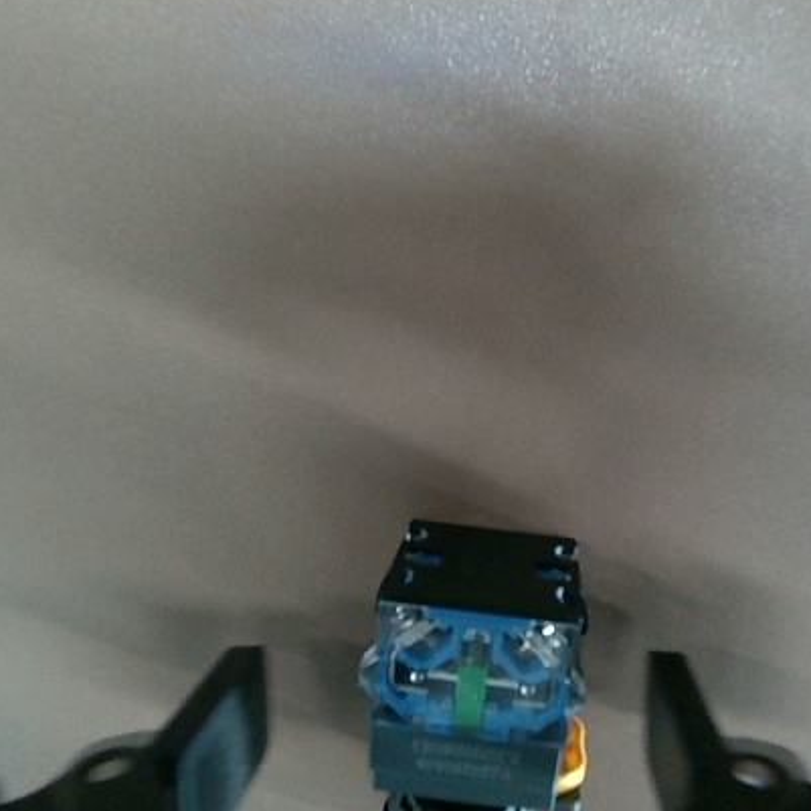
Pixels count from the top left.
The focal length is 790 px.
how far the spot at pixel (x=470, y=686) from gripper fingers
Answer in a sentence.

The fingertips are 3.9 centimetres from the spot at pixel (x=470, y=686).

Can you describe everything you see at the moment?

A small block with a black top, a clear and blue middle with a green strip, and a dark lower panel sits near the bottom of the view, with a bit of orange-yellow showing at its lower right. Two dark, blurry gripper fingers are on either side of it. The rest of the view is a plain greyish surface with soft shadows.

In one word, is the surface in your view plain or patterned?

Plain

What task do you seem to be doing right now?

I seem to be lining up my gripper to pick up a small block-shaped electrical part.

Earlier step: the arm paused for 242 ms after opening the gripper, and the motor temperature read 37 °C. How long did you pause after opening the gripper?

242 ms

